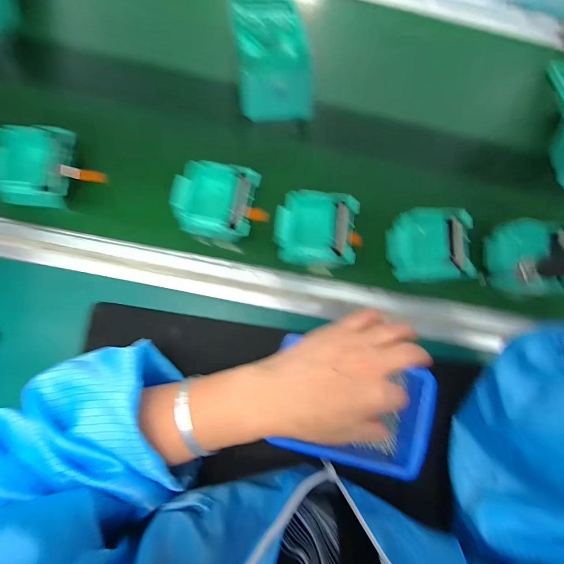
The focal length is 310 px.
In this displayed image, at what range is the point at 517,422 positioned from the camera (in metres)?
0.222

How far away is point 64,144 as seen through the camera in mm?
344

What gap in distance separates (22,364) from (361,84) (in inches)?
25.54

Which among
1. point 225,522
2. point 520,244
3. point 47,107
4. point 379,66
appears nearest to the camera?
point 225,522

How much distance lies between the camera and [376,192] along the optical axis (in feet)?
1.968

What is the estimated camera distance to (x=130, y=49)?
498 mm

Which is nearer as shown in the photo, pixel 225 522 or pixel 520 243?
pixel 225 522

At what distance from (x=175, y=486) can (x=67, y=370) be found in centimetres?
12.5

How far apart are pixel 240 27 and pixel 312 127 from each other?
0.805ft

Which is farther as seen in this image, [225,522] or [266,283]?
[266,283]

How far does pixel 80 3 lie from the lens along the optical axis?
0.440 meters

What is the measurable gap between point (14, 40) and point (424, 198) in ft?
1.983

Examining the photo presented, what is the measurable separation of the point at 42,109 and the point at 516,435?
62.6cm

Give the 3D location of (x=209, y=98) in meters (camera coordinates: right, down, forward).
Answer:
(-0.130, -0.329, 0.580)

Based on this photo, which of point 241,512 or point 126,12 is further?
point 126,12

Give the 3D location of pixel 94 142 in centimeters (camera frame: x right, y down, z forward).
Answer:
(-27.5, -20.5, 47.9)

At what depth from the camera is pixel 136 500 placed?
0.733 feet

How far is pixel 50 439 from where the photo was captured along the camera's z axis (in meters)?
0.220

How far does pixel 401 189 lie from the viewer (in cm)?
57.0

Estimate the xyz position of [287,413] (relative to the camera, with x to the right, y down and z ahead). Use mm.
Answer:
(5, 101, 236)

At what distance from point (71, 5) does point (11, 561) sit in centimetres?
59.2

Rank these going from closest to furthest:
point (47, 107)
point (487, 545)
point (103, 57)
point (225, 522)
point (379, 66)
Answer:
point (225, 522)
point (487, 545)
point (47, 107)
point (103, 57)
point (379, 66)

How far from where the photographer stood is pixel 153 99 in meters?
0.533
